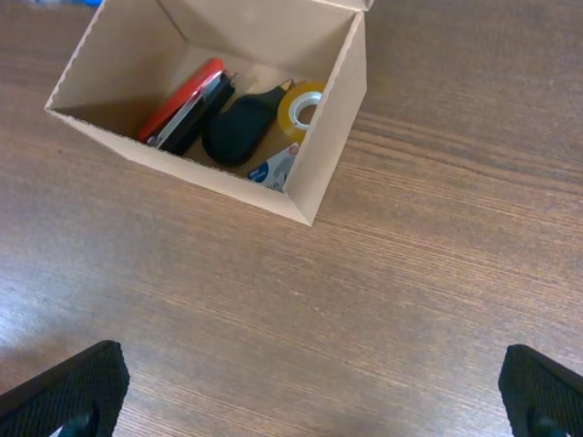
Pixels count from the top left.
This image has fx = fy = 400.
**Question:** how far away is the surface at x=303, y=35 from the camera in this shot
A) 62 cm
B) 31 cm
**Answer:** B

**Question:** how far away is the surface at x=453, y=359 from the camera in this shot
A) 43 cm
B) 29 cm
C) 65 cm
D) 20 cm
**Answer:** B

**Question:** how far away is the surface at x=38, y=233 from the camera in this shot
A) 22 cm
B) 39 cm
C) 70 cm
**Answer:** B

**Question:** how far away is the surface at x=567, y=272 from the camera in this shot
A) 3 cm
B) 7 cm
C) 29 cm
D) 14 cm
**Answer:** C

**Question:** how far away is the surface at x=505, y=385 from the camera in this shot
A) 9 cm
B) 4 cm
**Answer:** A

**Question:** how far away is the surface at x=84, y=83 from the camera in this shot
A) 30 cm
B) 113 cm
C) 59 cm
**Answer:** A

**Question:** Find the distance between the surface at x=385, y=170 and the camera.
A) 33 cm
B) 19 cm
C) 11 cm
D) 57 cm
**Answer:** A

**Question:** Give me the direct distance from the surface at x=303, y=35 to the surface at x=505, y=385.
A) 45 cm
B) 29 cm
**Answer:** B

